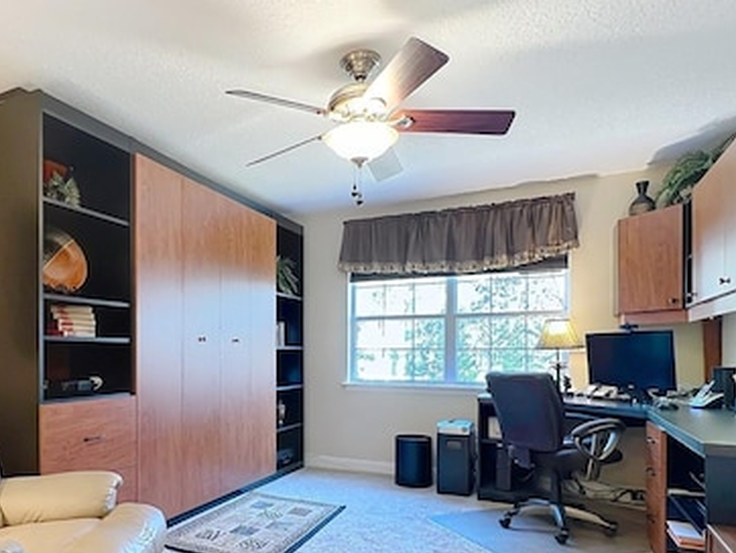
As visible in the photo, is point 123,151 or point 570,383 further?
point 570,383

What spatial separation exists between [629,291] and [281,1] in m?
2.99

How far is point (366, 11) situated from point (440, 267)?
9.10ft

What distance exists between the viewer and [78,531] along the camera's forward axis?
1.71 m

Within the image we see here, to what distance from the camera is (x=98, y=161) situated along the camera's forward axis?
310cm

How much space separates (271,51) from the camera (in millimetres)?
2450

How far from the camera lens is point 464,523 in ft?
11.3

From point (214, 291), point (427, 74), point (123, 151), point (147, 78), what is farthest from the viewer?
point (214, 291)

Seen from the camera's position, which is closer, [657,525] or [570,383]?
[657,525]

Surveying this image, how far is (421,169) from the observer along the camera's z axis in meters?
4.14

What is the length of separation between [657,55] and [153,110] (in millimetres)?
2395

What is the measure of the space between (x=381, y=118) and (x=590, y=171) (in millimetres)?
2528

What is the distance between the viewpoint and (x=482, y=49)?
8.67ft

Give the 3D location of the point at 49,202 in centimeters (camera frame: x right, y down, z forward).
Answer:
(-160, -37, 252)

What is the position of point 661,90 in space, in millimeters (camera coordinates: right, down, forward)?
(1405, -881, 3196)

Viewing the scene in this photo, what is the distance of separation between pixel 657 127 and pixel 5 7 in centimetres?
345

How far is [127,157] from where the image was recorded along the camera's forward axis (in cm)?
308

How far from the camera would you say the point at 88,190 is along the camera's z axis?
122 inches

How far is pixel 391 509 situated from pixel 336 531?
646 millimetres

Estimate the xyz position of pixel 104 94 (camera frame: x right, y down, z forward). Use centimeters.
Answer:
(-134, -90, 267)

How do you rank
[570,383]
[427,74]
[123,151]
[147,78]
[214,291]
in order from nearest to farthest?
[427,74]
[147,78]
[123,151]
[214,291]
[570,383]

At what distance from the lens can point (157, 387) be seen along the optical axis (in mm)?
3050

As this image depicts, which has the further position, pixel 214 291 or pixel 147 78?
pixel 214 291
